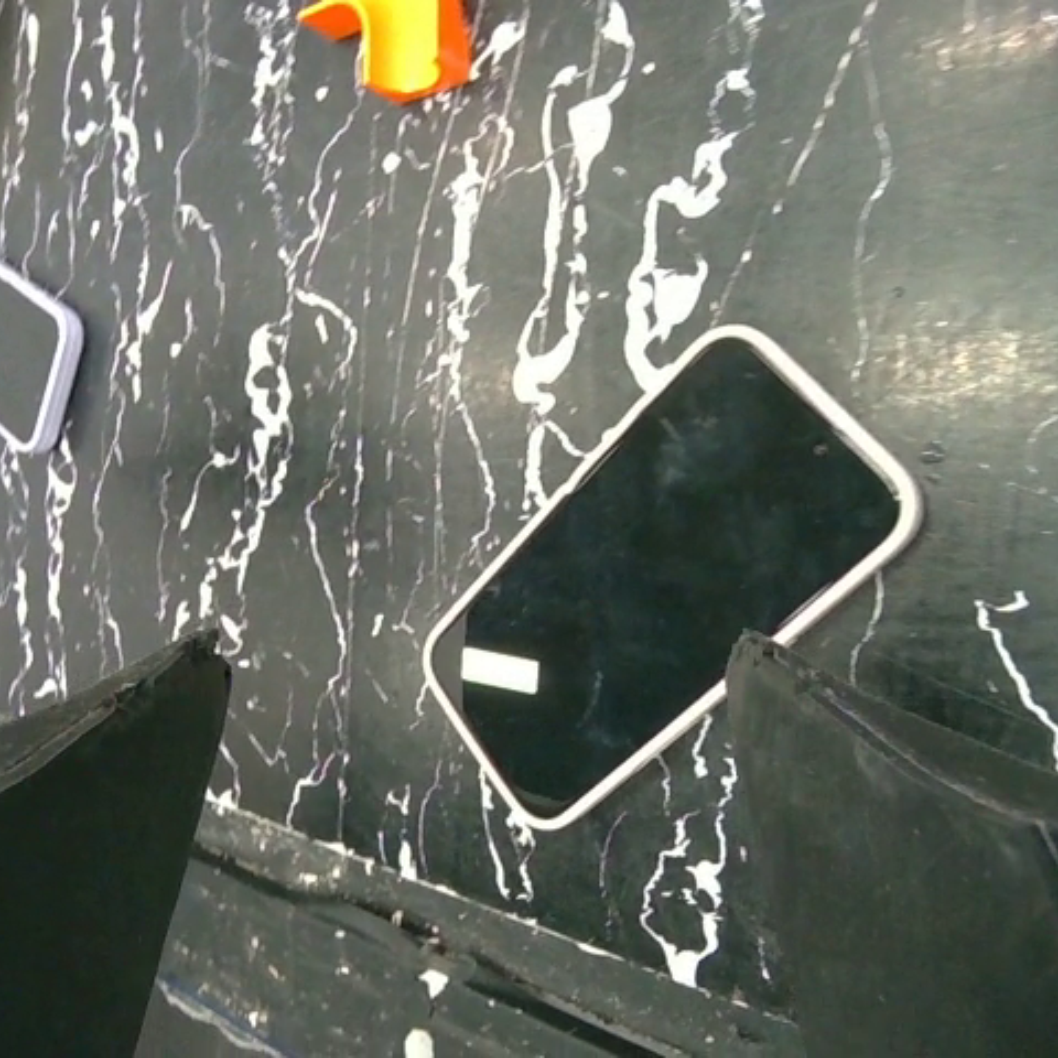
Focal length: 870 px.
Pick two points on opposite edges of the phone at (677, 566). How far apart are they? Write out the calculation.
Real size ~ 15.0 cm
Edges: (481, 763), (838, 406)
Apparent size = sqrt((838 - 481)**2 + (763 - 406)**2) = 505 px
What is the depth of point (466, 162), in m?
0.288
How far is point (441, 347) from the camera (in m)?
0.296
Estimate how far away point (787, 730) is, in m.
0.117
